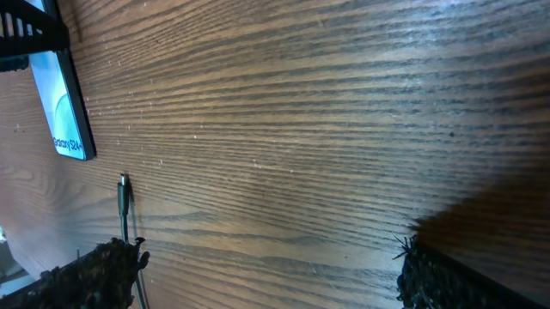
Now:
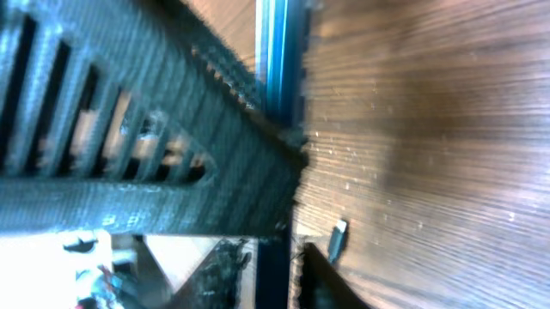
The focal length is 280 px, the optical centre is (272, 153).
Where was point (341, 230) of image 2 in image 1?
[122, 183]
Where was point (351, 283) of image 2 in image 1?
[145, 228]
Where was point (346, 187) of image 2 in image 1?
[118, 143]
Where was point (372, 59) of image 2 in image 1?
[97, 16]
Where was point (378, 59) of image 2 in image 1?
[100, 15]
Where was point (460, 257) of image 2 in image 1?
[185, 181]
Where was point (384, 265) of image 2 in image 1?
[155, 204]
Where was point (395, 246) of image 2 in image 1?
[156, 186]
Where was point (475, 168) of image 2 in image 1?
[173, 105]
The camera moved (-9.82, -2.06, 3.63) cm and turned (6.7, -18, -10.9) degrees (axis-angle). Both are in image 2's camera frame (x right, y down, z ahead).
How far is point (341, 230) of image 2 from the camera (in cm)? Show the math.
In image 1: (122, 183)
Lens distortion: small
Without the rotation = (122, 183) rotated by (-6.7, 18, 10.9) degrees = (215, 193)
Parallax in x = 215 − 341 = -126 px
Pixels from centre = 215 − 272 = -57 px
Depth = (focal length × move right − pixels from centre × move ahead) / parallax = (280 × (-9.82) − (-57) × 3.63) / (-126) = (-2749.6 − (-206.91)) / (-126) = -2542.69 / (-126) = 20.2 cm
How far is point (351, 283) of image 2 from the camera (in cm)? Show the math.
In image 1: (145, 228)
Lens distortion: small
Without the rotation = (145, 228) rotated by (-6.7, 18, 10.9) degrees = (224, 239)
Parallax in x = 224 − 351 = -127 px
Pixels from centre = 224 − 272 = -48 px
Depth = (focal length × move right − pixels from centre × move ahead) / parallax = (280 × (-9.82) − (-48) × 3.63) / (-127) = (-2749.6 − (-174.24)) / (-127) = -2575.36 / (-127) = 20.3 cm
